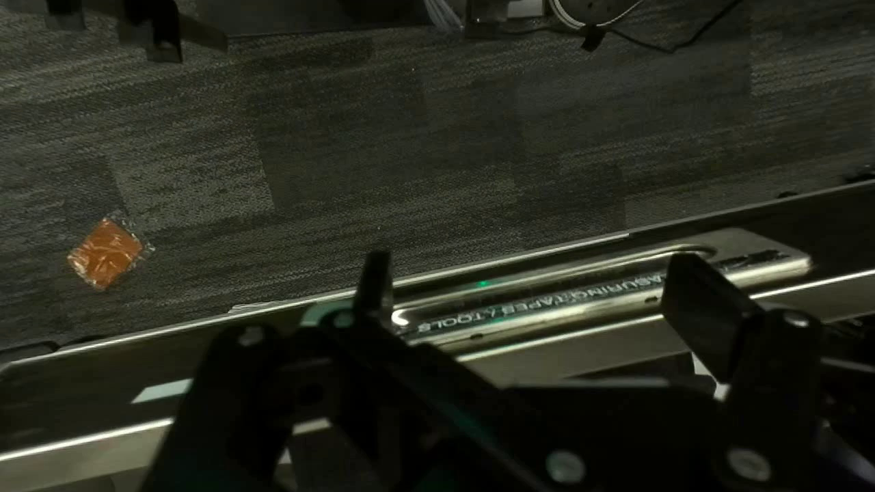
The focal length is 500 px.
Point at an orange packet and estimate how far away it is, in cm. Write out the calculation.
Pixel: (106, 253)
Opposite edges: (87, 236), (124, 272)
Apparent size = sqrt((124 - 87)**2 + (272 - 236)**2) = 52 px
Actual size ~ 10.0 cm
Distance from the camera = focal length * actual size / apparent size = 500 * 10.0 / 52 = 96.2 cm
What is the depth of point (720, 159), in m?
1.008
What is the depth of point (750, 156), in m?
1.007
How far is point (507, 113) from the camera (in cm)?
97.6
